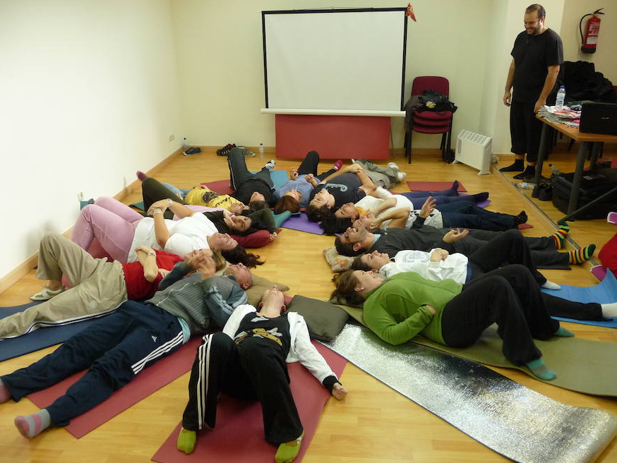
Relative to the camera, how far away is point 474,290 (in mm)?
2414

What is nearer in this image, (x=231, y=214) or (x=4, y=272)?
(x=4, y=272)

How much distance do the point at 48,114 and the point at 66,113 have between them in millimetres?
240

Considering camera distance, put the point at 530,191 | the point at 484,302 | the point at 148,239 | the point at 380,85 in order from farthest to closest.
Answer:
the point at 380,85 > the point at 530,191 > the point at 148,239 > the point at 484,302

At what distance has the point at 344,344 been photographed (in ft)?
8.99

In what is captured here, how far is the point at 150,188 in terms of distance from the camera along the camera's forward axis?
420 centimetres

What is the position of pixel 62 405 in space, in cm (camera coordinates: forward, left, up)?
(223, 107, -76)

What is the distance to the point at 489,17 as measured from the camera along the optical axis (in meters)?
5.99

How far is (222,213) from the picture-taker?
392 cm

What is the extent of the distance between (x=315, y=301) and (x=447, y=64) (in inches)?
169

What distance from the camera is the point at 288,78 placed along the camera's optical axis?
6186 mm

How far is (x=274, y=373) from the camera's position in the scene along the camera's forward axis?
1992 mm

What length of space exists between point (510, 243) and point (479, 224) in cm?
98

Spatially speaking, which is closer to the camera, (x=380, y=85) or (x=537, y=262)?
(x=537, y=262)

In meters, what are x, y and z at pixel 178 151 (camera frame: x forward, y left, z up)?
(6.65, 1.68, 1.04)

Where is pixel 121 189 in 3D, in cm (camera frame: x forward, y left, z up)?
(506, 185, 42)

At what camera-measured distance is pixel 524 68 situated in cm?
494

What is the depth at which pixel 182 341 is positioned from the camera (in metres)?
2.68

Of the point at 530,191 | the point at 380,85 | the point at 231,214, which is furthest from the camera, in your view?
the point at 380,85

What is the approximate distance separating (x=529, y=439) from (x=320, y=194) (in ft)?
8.75

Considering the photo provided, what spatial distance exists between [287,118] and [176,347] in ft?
13.8

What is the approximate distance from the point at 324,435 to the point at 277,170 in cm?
408

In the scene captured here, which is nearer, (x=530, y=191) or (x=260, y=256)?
(x=260, y=256)
